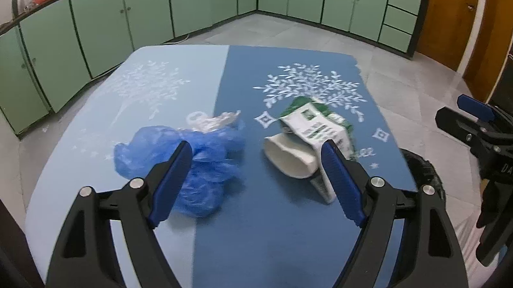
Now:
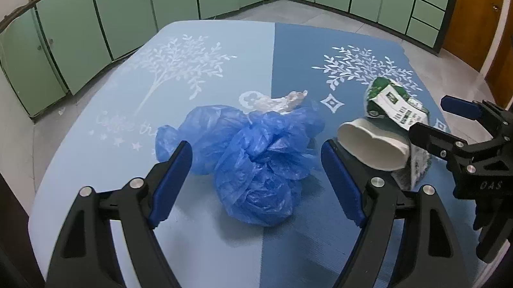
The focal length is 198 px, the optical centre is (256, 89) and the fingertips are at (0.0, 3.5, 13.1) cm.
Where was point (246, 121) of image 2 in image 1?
[180, 138]
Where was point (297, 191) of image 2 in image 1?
[218, 190]
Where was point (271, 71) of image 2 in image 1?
[216, 93]
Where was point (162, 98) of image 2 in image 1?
[128, 119]
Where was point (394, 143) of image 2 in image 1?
[300, 155]
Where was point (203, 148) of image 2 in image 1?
[152, 157]
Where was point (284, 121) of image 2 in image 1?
[204, 138]
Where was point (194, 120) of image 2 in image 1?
[142, 138]
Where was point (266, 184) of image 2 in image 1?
[191, 184]
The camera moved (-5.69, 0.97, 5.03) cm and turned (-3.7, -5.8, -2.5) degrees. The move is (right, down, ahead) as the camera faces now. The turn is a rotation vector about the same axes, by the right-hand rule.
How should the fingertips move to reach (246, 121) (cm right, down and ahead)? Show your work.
Match in image 1: (180, 138)
Lens distortion: too large to triangulate
Estimated depth ~ 13.3 cm
Right of the camera = (x - centre x) * depth / focal length = (246 - 256) * 13.3 / 198 = -0.7 cm
Down from the camera = (y - centre y) * depth / focal length = (121 - 89) * 13.3 / 198 = 2.1 cm
From the fingertips = (right, down, depth) - fingertips = (-0.7, 2.1, 13.3) - (0.0, 3.5, 13.1) = (-0.7, -1.4, 0.2) cm
Between the fingers? maybe
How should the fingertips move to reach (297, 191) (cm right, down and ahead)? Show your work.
Match in image 1: (218, 190)
Lens distortion: too large to triangulate
Estimated depth ~ 13.0 cm
Right of the camera ~ 3.0 cm
Down from the camera ~ 7.5 cm
From the fingertips = (right, down, depth) - fingertips = (3.0, 7.5, 13.0) - (0.0, 3.5, 13.1) = (3.0, 4.0, -0.1) cm
Between the fingers? no
